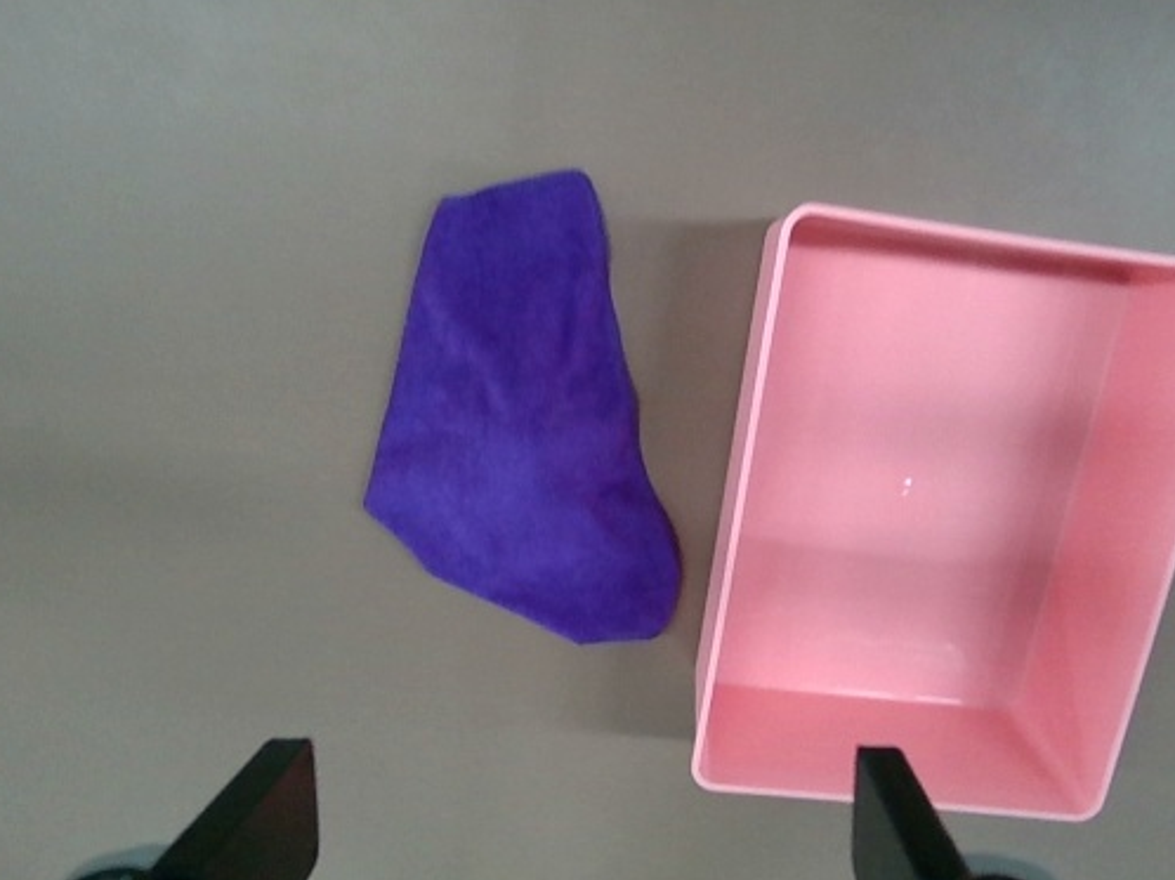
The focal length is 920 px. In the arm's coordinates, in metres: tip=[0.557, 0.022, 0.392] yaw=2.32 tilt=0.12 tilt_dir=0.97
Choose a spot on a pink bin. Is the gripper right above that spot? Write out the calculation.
Pink bin: at (982, 409)
Going straight down, the gripper lands at: (610, 378)
Offset right in the picture: about 0.224 m
Offset up in the picture: about -0.023 m
Picture right, in the arm's axes = (cos(yaw), sin(yaw)) = (cos(2.32), sin(2.32)) = (-0.681, 0.732)
Picture up, in the arm's axes = (-sin(yaw), cos(yaw)) = (-0.732, -0.681)
Move = offset right * picture right + offset up * picture up = 0.224 * (-0.681, 0.732) + (-0.023) * (-0.732, -0.681) = (-0.136, 0.180) m
Goal = tip + move = (0.557, 0.022) + (-0.136, 0.180) = (0.421, 0.202) m
Distance to move = sqrt((-0.136)^2 + 0.180^2) = 0.226 m
Lined up (within 0.02 m)? 0.226 >= 0.02, so no
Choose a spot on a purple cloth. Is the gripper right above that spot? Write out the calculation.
Purple cloth: at (510, 475)
Going straight down, the gripper lands at: (610, 378)
Offset right in the picture: about -0.062 m
Offset up in the picture: about -0.057 m
Picture right, in the arm's axes = (cos(yaw), sin(yaw)) = (cos(2.32), sin(2.32)) = (-0.681, 0.732)
Picture up, in the arm's axes = (-sin(yaw), cos(yaw)) = (-0.732, -0.681)
Move = offset right * picture right + offset up * picture up = -0.062 * (-0.681, 0.732) + (-0.057) * (-0.732, -0.681) = (0.084, -0.007) m
Goal = tip + move = (0.557, 0.022) + (0.084, -0.007) = (0.641, 0.015) m
Distance to move = sqrt(0.084^2 + (-0.007)^2) = 0.084 m
Lined up (within 0.02 m)? 0.084 >= 0.02, so no
